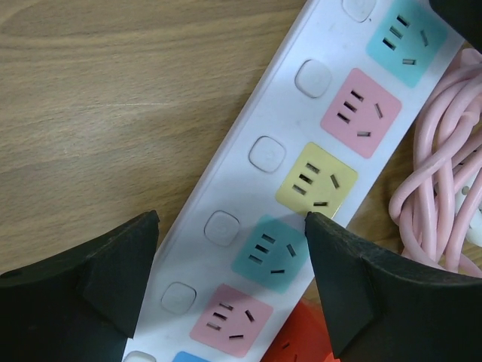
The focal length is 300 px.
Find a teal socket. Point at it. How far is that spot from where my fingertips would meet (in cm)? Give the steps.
Where the fingertips would meet: at (231, 217), depth ~ 14.9 cm
Teal socket: at (273, 252), depth ~ 15.0 cm
Ahead = object depth - fingertip depth = 15.0 - 14.9 = 0.1 cm
Right of the fingertips ~ 2.1 cm
Down from the fingertips ~ 1.8 cm
Straight-line distance = sqrt(ahead**2 + right**2 + down**2) = sqrt(0.1**2 + 2.1**2 + 1.8**2) = 2.8 cm
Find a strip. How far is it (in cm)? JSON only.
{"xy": [248, 197], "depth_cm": 14.2}
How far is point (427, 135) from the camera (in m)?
0.158
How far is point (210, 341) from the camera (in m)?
0.152
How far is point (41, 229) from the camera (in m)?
0.156
